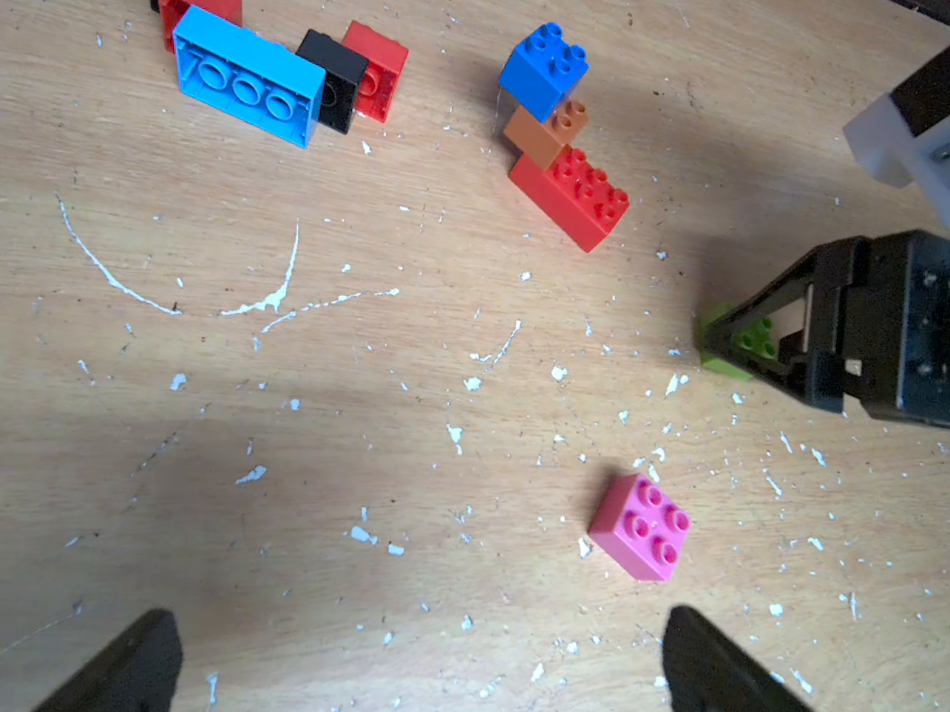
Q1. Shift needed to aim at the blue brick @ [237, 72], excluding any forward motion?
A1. left: 3.2 inches, up: 3.6 inches

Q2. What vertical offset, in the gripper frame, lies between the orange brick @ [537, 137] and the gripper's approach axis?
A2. up: 2.5 inches

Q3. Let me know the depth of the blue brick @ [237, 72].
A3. 9.2 inches

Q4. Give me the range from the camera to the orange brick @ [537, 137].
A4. 10.4 inches

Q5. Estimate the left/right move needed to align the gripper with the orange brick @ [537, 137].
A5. right: 2.7 inches

